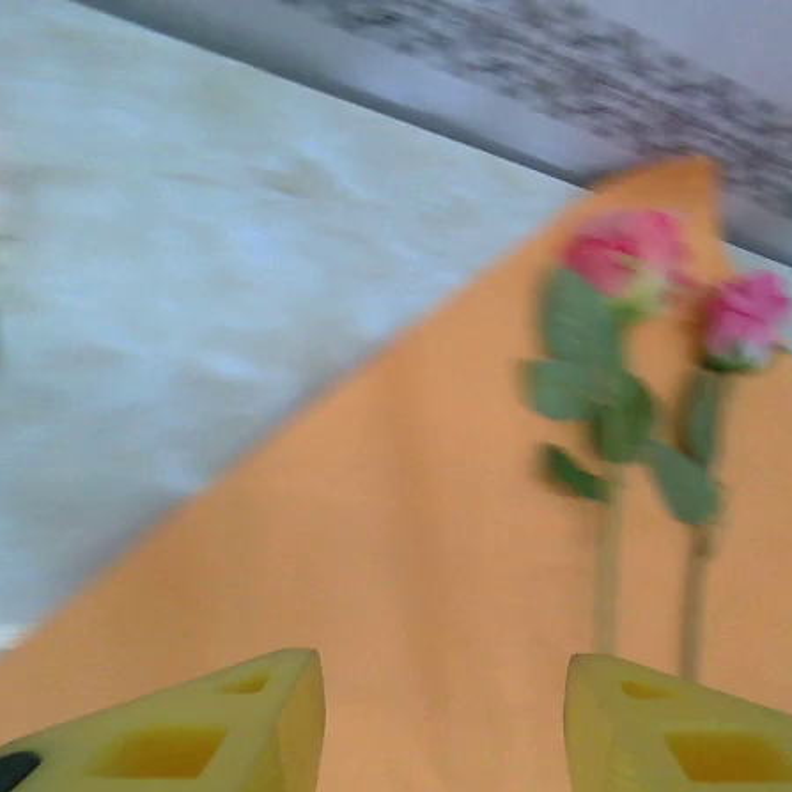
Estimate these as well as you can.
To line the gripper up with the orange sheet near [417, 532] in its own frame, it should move 14 millimetres to the left and 125 millimetres down.
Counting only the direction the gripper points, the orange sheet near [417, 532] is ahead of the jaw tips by 221 millimetres.
